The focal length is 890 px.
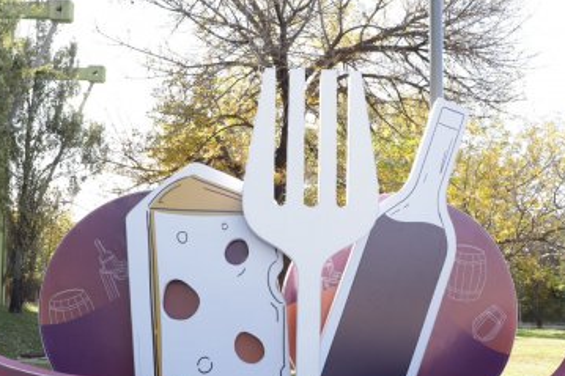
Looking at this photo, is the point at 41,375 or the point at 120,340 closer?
the point at 41,375

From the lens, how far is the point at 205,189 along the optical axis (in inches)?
350

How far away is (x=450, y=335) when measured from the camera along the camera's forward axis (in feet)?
29.6

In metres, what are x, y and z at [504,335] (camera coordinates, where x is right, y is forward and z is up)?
(2.30, 9.14, -1.53)

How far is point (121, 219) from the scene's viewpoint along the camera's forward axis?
8.95 meters

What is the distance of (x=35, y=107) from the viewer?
27000mm

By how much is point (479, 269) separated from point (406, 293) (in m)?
0.81

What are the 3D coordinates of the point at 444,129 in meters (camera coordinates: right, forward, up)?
(1.70, 9.39, 0.61)

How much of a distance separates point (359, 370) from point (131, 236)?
2682mm

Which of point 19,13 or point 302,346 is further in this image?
point 19,13

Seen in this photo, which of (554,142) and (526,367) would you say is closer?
(526,367)

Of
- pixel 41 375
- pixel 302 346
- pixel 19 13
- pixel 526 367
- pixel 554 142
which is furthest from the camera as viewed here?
pixel 554 142

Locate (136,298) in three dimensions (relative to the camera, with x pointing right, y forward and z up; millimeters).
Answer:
(-1425, 8594, -1072)

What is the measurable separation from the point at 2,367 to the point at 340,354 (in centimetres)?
353

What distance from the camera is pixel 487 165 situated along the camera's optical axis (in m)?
23.5

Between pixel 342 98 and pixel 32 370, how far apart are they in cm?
1151

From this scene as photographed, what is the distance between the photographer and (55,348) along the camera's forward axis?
28.5 ft

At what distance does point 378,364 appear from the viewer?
9008 mm

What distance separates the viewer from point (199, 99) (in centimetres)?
1656

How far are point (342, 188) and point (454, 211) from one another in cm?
846

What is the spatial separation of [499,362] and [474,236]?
1.33m

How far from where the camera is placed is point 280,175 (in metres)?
17.0

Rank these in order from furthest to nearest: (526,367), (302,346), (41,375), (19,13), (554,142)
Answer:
(554,142) > (19,13) > (526,367) > (302,346) > (41,375)
